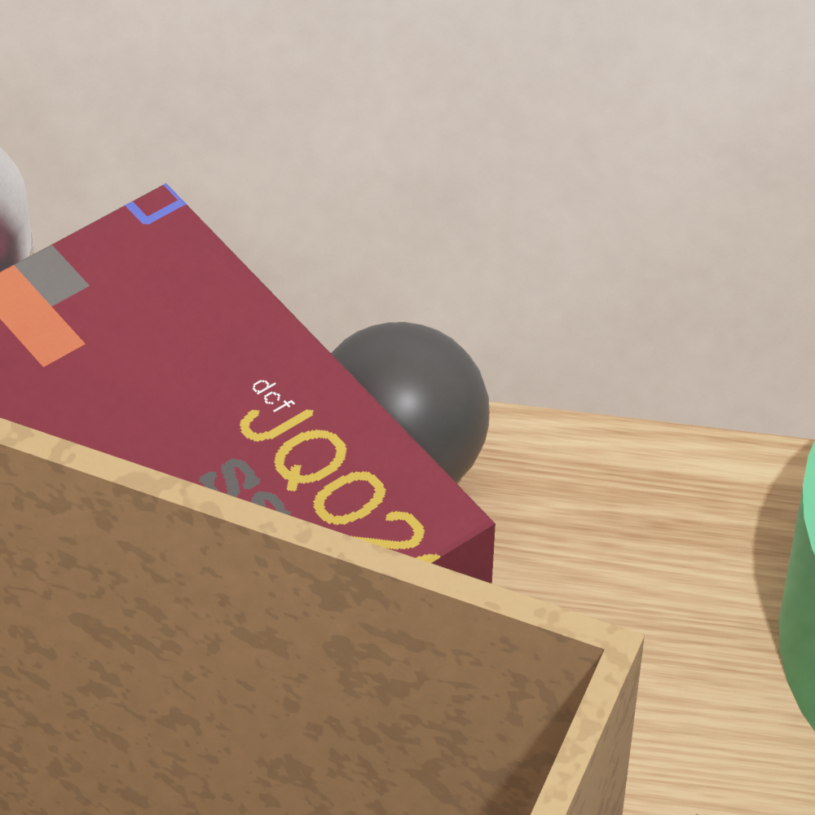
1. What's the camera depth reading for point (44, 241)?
~125.3 cm
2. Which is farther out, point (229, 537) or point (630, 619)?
Point (630, 619)
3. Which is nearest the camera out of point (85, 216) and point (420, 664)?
Point (420, 664)
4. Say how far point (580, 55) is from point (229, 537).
~70.9 cm
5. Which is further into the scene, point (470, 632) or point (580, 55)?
Point (580, 55)
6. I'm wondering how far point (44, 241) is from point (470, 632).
~83.3 cm
